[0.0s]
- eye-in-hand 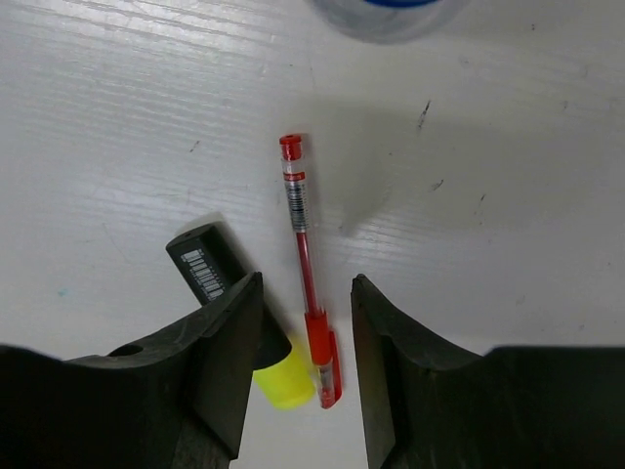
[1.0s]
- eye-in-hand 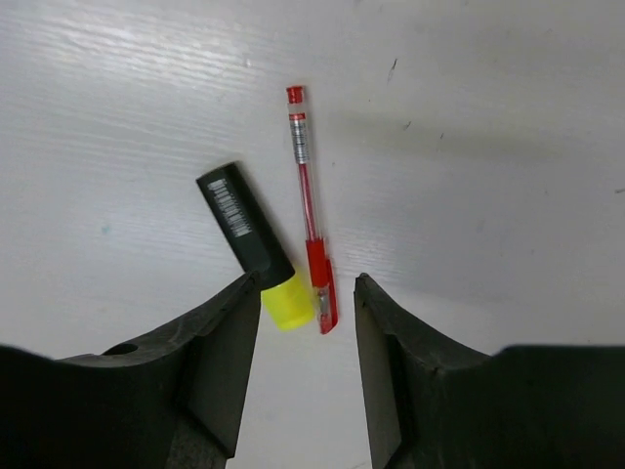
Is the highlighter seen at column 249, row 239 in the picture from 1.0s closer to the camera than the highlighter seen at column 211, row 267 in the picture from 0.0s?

No.

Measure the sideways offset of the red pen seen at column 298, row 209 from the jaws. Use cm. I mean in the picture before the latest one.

left: 0.3

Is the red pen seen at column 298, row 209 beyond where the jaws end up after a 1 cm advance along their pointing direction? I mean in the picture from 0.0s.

Yes.

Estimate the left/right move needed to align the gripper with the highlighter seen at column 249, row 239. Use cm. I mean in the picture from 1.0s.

left: 3.4

